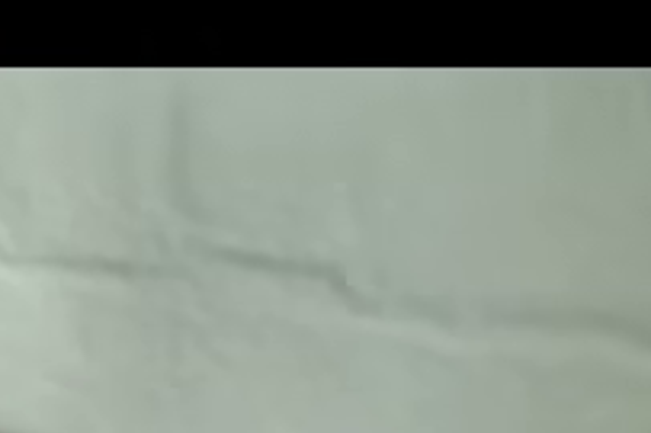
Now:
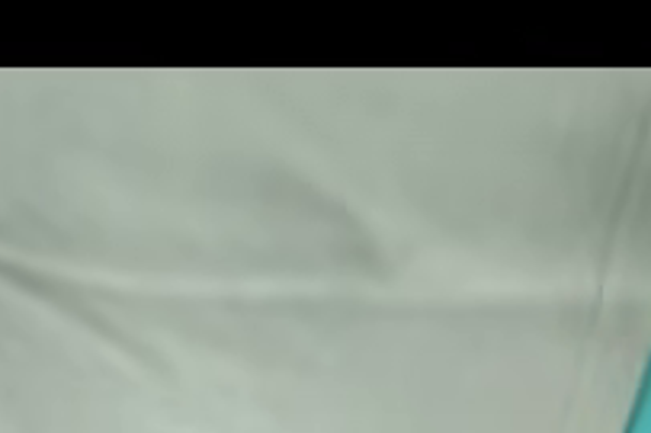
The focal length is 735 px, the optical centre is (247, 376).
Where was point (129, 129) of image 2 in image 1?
[365, 135]
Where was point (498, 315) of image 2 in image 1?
out of view
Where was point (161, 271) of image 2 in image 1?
[369, 266]
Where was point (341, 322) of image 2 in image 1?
[544, 322]
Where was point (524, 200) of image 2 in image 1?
out of view
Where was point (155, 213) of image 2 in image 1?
[374, 212]
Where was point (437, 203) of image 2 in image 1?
out of view
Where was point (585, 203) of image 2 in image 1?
out of view
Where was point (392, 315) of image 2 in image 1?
[599, 318]
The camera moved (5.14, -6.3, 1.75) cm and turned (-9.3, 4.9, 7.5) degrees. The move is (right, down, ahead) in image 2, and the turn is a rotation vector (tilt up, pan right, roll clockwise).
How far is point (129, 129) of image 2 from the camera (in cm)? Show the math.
Match in image 1: (365, 135)
Lens distortion: small
With the camera's turn undone = (365, 135) rotated by (9.3, -4.9, -7.5) degrees = (265, -13)
Parallax in y = -13 - 129 = -142 px
Pixels from centre = -13 - 376 = -389 px
Depth = (focal length · move down - pixels from centre · move ahead) / parallax = (735 · (-6.3) - (-389) · 1.75) / (-142) = (-4630.5 - (-680.75)) / (-142) = -3949.75 / (-142) = 27.8 cm
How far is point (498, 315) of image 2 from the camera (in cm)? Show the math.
Match in image 1: out of view, so can't triangulate
Estimated depth ≈ 25.5 cm
